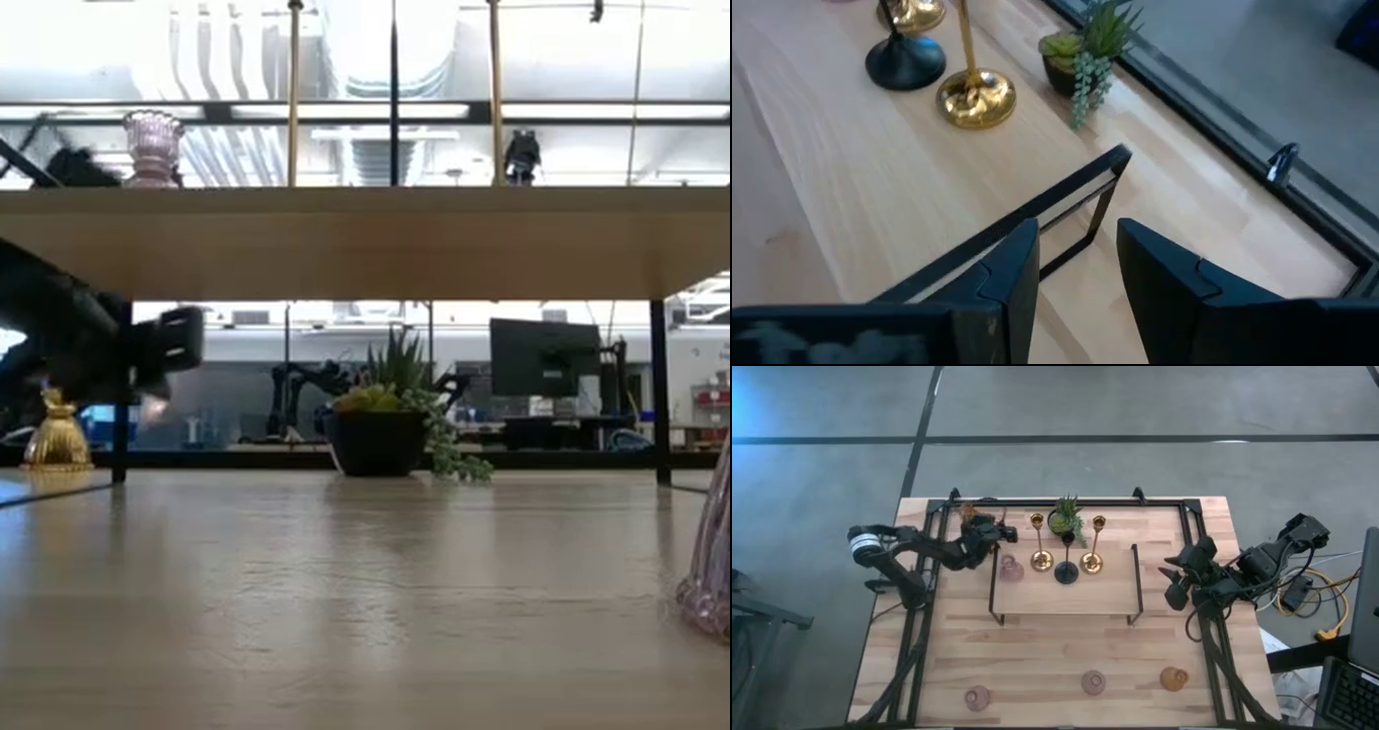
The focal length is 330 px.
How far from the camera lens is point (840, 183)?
0.762 ft

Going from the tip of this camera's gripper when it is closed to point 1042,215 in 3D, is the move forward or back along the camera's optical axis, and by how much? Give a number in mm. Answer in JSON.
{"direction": "forward", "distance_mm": 93}

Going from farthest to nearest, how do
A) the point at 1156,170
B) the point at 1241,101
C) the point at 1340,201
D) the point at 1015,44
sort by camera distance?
the point at 1241,101 > the point at 1340,201 > the point at 1015,44 > the point at 1156,170

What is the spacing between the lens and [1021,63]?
1.725ft

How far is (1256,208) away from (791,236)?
54.7cm

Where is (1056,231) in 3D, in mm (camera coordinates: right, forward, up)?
(2, 385, -60)

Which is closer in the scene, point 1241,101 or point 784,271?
point 784,271

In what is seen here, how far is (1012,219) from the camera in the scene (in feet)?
0.631

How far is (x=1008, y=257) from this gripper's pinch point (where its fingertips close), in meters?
0.039

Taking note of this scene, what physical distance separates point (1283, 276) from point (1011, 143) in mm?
344

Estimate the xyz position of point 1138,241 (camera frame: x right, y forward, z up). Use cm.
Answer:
(2.3, 8.7, -1.6)

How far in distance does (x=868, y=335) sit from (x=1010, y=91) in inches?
10.42

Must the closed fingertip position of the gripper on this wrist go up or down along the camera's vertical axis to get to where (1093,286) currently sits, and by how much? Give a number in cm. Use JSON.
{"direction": "down", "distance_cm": 9.7}

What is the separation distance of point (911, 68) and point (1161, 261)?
27.7cm

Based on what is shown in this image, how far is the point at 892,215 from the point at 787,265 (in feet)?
0.711

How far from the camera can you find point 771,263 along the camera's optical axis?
13.40 inches

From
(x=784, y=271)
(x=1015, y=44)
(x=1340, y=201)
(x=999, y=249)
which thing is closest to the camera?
(x=999, y=249)

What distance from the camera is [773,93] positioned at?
27.1cm

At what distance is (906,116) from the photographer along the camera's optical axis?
0.267 metres

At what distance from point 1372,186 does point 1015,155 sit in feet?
6.363

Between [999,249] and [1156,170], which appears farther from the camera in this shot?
[1156,170]

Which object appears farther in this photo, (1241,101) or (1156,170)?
(1241,101)

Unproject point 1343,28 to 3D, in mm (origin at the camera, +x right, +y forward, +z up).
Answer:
(1804, 2026, 936)

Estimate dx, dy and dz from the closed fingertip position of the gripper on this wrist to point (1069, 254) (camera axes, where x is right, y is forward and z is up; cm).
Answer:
(0.6, 26.1, -6.6)

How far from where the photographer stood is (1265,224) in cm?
40.3

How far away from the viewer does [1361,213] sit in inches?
55.86

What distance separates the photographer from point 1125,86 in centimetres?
51.2
